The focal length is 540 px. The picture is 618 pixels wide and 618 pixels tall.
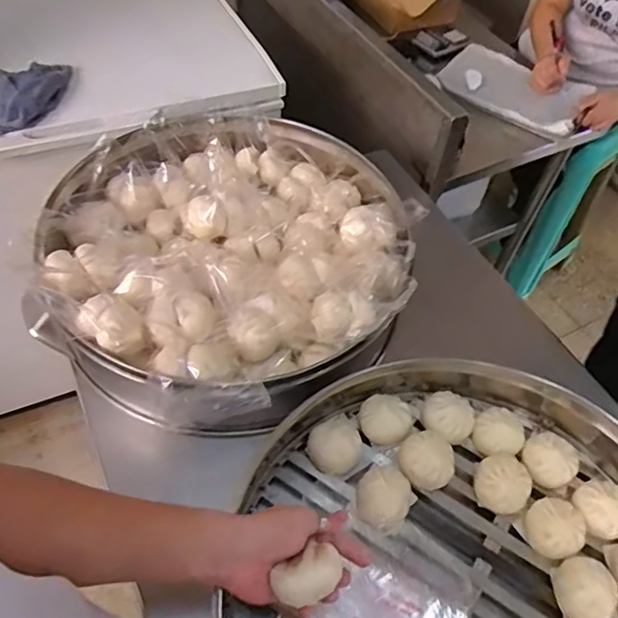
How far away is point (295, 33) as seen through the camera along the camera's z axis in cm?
152.1

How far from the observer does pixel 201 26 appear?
50.50 inches

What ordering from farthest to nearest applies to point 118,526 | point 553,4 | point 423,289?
point 553,4, point 423,289, point 118,526

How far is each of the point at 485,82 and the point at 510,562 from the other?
1.129m

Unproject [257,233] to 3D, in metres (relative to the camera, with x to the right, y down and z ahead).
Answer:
(-0.081, -0.118, 0.848)

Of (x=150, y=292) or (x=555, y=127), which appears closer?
(x=150, y=292)

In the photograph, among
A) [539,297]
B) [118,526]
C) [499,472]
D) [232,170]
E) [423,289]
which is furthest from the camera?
[539,297]

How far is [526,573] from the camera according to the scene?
65.1 centimetres

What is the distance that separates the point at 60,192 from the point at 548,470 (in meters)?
0.799

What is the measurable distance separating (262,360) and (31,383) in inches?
37.24

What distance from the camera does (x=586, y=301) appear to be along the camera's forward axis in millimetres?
2211

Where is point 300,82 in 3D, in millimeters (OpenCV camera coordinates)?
(-25, -667, 1598)

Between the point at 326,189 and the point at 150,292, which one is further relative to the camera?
the point at 326,189

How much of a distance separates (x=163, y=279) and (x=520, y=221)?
124.9cm

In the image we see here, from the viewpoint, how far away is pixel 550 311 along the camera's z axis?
2104mm

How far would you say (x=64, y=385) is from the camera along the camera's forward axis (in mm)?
1464

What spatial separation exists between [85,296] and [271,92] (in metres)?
0.600

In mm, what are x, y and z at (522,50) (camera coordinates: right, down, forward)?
(665, -804, 1690)

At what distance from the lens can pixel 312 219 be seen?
2.945 ft

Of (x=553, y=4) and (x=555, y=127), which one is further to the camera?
(x=553, y=4)

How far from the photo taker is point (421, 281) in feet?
3.457

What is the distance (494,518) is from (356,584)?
0.201m

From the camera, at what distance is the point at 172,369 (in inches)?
25.51
